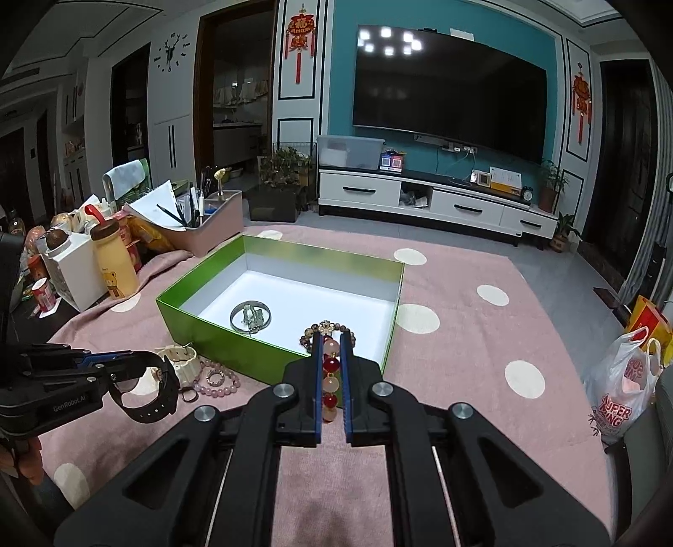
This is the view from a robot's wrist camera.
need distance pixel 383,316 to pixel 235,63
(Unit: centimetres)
approximately 466.6 cm
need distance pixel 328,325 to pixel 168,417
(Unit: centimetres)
approximately 23.1 cm
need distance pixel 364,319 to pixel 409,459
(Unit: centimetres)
approximately 32.0 cm
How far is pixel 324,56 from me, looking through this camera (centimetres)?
approximately 156.1 cm
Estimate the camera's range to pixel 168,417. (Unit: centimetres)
approximately 20.7 cm
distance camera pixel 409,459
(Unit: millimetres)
approximately 48 mm
